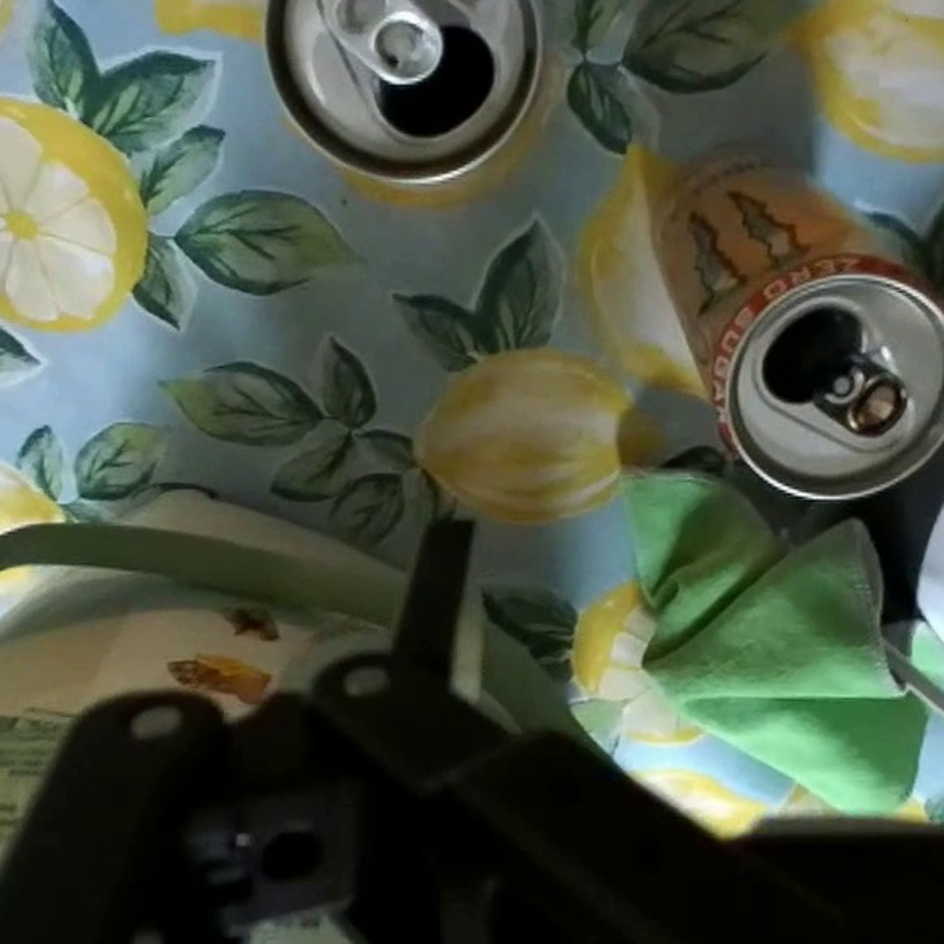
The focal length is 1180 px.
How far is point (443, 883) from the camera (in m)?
0.097
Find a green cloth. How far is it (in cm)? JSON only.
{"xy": [759, 660], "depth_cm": 42.2}
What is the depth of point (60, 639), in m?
0.323
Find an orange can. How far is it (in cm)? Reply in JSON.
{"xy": [817, 325], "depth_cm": 26.4}
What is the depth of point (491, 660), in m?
0.368
